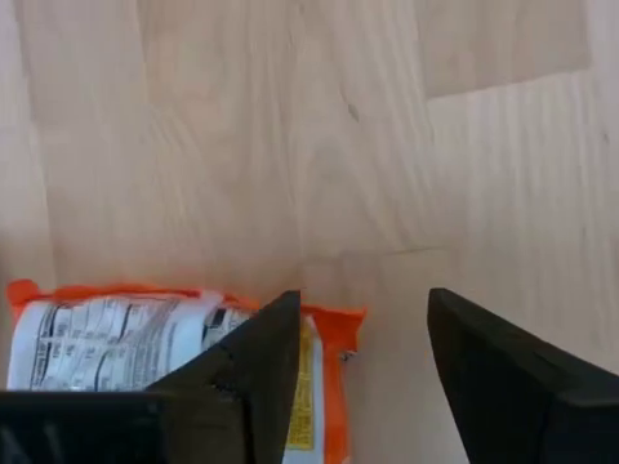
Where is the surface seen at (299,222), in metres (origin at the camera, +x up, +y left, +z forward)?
(0.003, 0.003, 0.135)

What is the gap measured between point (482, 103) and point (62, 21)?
0.149m

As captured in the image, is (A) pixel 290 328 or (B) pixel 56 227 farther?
(B) pixel 56 227

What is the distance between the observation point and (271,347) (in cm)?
7.3

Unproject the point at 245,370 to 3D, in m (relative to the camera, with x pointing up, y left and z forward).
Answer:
(-0.021, 0.010, 0.064)

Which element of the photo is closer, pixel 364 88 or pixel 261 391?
pixel 261 391

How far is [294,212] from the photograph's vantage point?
135mm

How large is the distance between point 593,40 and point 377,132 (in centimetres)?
6.7

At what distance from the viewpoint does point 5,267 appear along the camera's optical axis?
6.22 inches

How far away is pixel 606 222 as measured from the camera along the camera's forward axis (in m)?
0.116

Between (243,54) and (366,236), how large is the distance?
0.238 ft

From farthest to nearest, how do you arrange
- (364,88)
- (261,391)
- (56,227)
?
1. (56,227)
2. (364,88)
3. (261,391)

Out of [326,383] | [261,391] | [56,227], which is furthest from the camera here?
[56,227]

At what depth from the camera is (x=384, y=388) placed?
0.130 m

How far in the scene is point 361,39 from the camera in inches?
5.14

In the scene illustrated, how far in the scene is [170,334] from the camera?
4.52 inches

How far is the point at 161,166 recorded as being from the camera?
0.145m

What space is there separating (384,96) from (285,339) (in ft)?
0.277

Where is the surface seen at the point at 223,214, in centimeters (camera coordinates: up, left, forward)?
(0.6, 2.8, 14.0)

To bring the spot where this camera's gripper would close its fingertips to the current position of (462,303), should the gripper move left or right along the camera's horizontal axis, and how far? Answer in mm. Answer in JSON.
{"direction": "right", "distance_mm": 20}

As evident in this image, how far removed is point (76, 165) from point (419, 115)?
12.0 cm

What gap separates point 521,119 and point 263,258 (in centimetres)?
9.0

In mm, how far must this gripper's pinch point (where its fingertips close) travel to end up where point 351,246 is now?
27

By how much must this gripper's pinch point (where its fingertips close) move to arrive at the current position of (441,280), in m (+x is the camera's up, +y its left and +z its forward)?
(0.005, -0.026, 0.017)

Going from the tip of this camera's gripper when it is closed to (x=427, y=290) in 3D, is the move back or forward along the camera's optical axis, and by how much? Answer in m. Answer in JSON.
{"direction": "forward", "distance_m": 0.018}

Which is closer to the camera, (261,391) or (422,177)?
(261,391)

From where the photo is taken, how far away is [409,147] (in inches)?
5.03
